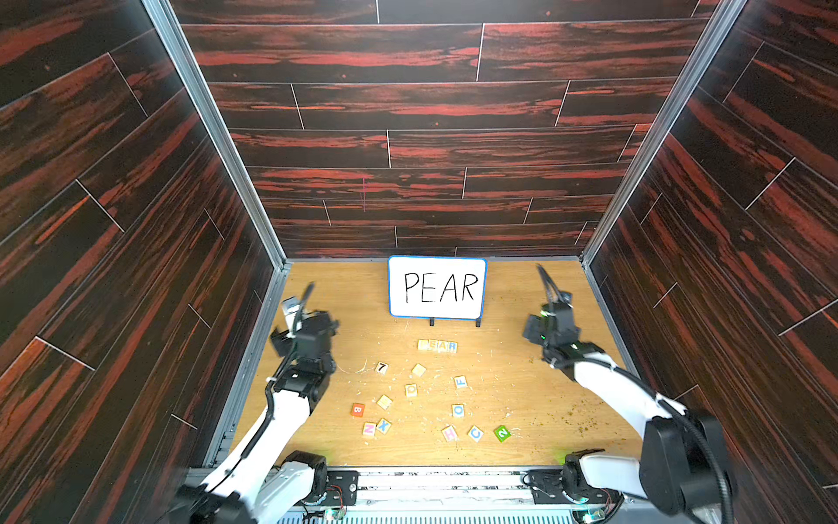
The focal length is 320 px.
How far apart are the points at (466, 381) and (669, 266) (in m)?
0.615
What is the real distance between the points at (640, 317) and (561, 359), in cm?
50.3
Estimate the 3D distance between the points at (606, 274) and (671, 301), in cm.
31.0
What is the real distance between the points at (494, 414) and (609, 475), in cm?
31.8
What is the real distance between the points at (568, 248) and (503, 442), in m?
0.805
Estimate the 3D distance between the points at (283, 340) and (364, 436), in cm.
33.4
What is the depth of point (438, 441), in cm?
81.9
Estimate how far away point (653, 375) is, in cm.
91.3
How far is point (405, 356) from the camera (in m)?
0.986
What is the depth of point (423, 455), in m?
0.802
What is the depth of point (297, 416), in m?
0.535
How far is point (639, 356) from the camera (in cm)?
96.7
